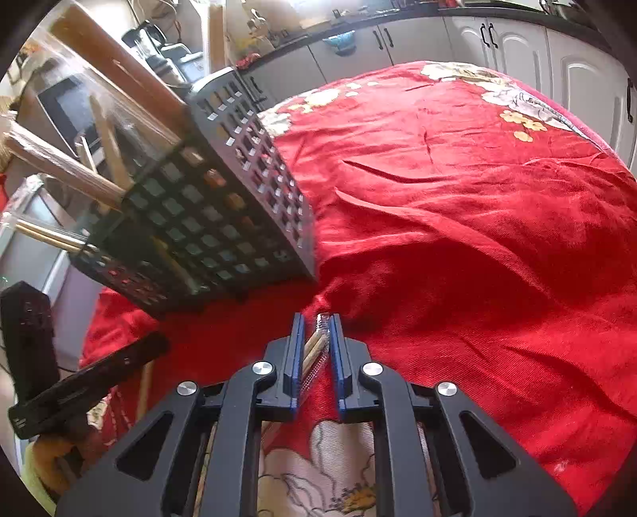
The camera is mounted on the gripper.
Question: What's the depth to point (249, 255)?
Answer: 13.1 cm.

Question: Do you think point (262, 348) or point (483, 387) is closer to the camera?
Answer: Point (483, 387) is in front.

Question: What's the 3D distance point (240, 184) to point (360, 370)?
Answer: Just about 8.4 cm.

Question: Kindly provide the distance between point (505, 140) and point (262, 348).
Answer: ~23.2 cm

Question: Is point (360, 370) nearer than 10 cm to the camera or not?
Answer: yes

Question: Which is farther away in this picture, point (505, 140) or point (240, 184)?
Answer: I'd go with point (505, 140).

Question: I want to know how far point (505, 272) is from the camera.
Answer: 8.7 cm or so.

